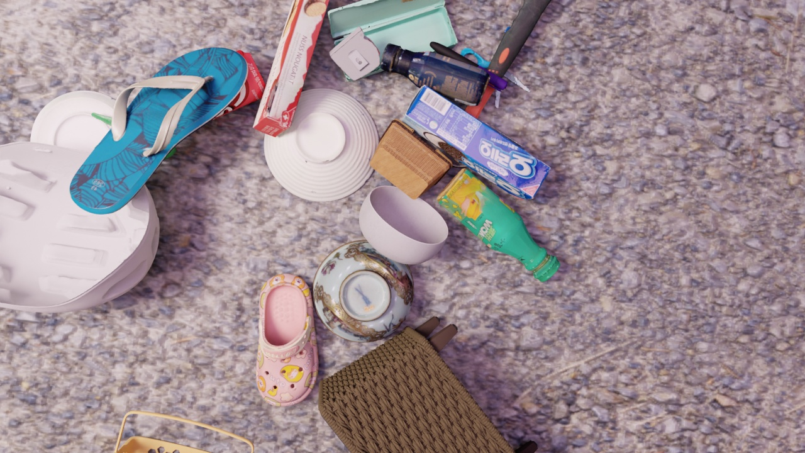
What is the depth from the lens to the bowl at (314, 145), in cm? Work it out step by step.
Opposite edges: (263, 143), (378, 143)
Actual size across the view ≈ 17.2 cm
Size in pixels = 378 - 263 = 115 px
Focal length ≈ 580 px
Distance from the camera = focal length · actual size / size in pixels = 580 · 17.2 / 115 = 86.7 cm
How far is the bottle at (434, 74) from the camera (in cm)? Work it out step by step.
Opposite edges: (382, 53), (484, 90)
Actual size across the view ≈ 16.0 cm
Size in pixels = √((484 - 382)² + (90 - 53)²) = 109 px
Distance from the camera = focal length · actual size / size in pixels = 580 · 16.0 / 109 = 85.1 cm
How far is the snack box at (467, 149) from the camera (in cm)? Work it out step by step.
Opposite edges: (411, 103), (540, 186)
Actual size across the view ≈ 22.8 cm
Size in pixels = √((540 - 411)² + (186 - 103)²) = 153 px
Distance from the camera = focal length · actual size / size in pixels = 580 · 22.8 / 153 = 86.4 cm
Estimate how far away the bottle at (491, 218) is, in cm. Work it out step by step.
Opposite edges: (449, 183), (554, 274)
Actual size across the view ≈ 21.3 cm
Size in pixels = √((554 - 449)² + (274 - 183)²) = 139 px
Distance from the camera = focal length · actual size / size in pixels = 580 · 21.3 / 139 = 88.9 cm
